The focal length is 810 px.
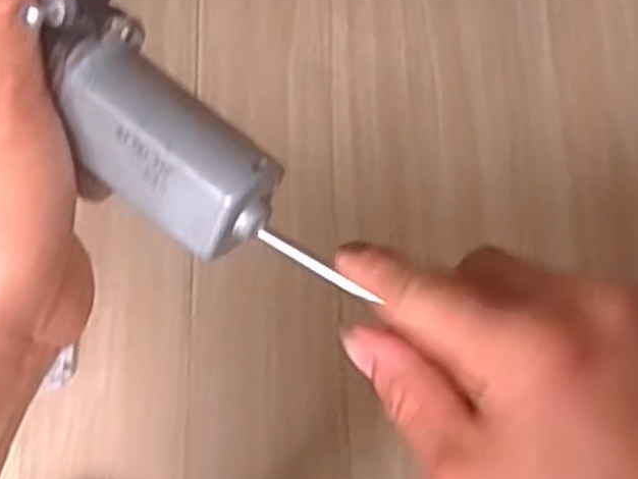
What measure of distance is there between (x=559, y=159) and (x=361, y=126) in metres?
0.208

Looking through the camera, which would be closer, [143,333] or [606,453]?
[606,453]

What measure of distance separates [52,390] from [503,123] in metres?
0.494

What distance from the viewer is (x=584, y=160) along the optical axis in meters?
0.791

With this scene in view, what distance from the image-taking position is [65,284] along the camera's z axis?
0.915 ft

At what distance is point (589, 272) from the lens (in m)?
0.757

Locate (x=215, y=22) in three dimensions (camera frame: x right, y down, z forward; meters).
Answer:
(-0.108, -0.237, 0.903)

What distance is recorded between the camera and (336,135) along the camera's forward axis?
2.783 feet

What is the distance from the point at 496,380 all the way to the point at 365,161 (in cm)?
63.4

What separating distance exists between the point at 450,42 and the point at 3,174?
678mm

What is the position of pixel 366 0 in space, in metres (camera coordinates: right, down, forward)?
(0.053, -0.264, 0.884)

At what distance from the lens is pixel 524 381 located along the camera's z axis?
0.685 ft

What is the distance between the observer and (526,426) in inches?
8.26

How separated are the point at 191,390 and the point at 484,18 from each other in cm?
47.8

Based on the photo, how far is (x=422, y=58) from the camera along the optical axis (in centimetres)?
85.6

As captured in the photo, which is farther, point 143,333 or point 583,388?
point 143,333

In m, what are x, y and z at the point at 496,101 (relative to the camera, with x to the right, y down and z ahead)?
(0.186, -0.145, 0.826)

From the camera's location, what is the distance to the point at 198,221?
9.90 inches

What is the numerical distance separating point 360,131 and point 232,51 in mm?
167

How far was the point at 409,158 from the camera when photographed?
0.829 metres
